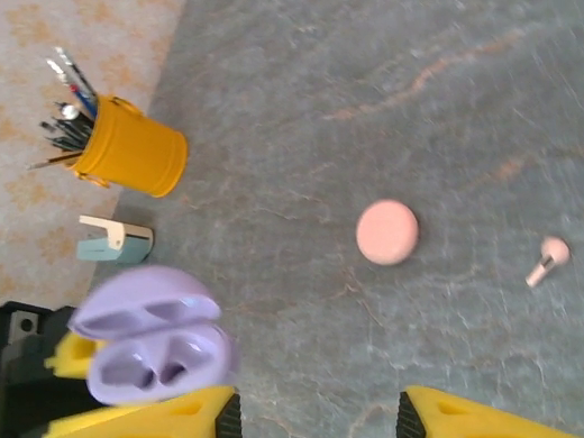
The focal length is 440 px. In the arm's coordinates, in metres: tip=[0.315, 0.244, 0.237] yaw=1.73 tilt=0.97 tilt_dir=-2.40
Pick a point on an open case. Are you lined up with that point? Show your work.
Open case: pixel (157, 352)
Where the gripper would land if lowered straight down: (551, 390)
Gap right in the image ~ -0.072 m
Gap up in the image ~ 0.014 m
Image right, in the arm's axes = (cos(yaw), sin(yaw)) = (cos(1.73), sin(1.73)) = (-0.159, 0.987)
Image up, in the arm's axes = (-sin(yaw), cos(yaw)) = (-0.987, -0.159)
Move = gap right * image right + gap up * image up = -0.072 * (-0.159, 0.987) + 0.014 * (-0.987, -0.159) = (-0.002, -0.073) m
Goal = tip + move = (0.315, 0.244) + (-0.002, -0.073) = (0.313, 0.171) m
Length of the move = sqrt((-0.002)**2 + (-0.073)**2) = 0.073 m
Lined up (within 0.02 m)? 0.073 >= 0.02, so no
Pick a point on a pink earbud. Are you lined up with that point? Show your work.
Pink earbud: pixel (548, 257)
Where the gripper would land if lowered straight down: (551, 390)
Gap right in the image ~ 0.012 m
Gap up in the image ~ 0.075 m
Image right, in the arm's axes = (cos(yaw), sin(yaw)) = (cos(1.73), sin(1.73)) = (-0.159, 0.987)
Image up, in the arm's axes = (-sin(yaw), cos(yaw)) = (-0.987, -0.159)
Move = gap right * image right + gap up * image up = 0.012 * (-0.159, 0.987) + 0.075 * (-0.987, -0.159) = (-0.076, 0.000) m
Goal = tip + move = (0.315, 0.244) + (-0.076, 0.000) = (0.239, 0.244) m
Length of the move = sqrt((-0.076)**2 + 0.000**2) = 0.076 m
Lined up (within 0.02 m)? 0.076 >= 0.02, so no
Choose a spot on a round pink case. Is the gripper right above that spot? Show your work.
Round pink case: pixel (386, 231)
Where the gripper would land if lowered straight down: (551, 390)
Gap right in the image ~ -0.092 m
Gap up in the image ~ 0.111 m
Image right, in the arm's axes = (cos(yaw), sin(yaw)) = (cos(1.73), sin(1.73)) = (-0.159, 0.987)
Image up, in the arm's axes = (-sin(yaw), cos(yaw)) = (-0.987, -0.159)
Move = gap right * image right + gap up * image up = -0.092 * (-0.159, 0.987) + 0.111 * (-0.987, -0.159) = (-0.095, -0.108) m
Goal = tip + move = (0.315, 0.244) + (-0.095, -0.108) = (0.220, 0.136) m
Length of the move = sqrt((-0.095)**2 + (-0.108)**2) = 0.144 m
Lined up (within 0.02 m)? 0.144 >= 0.02, so no
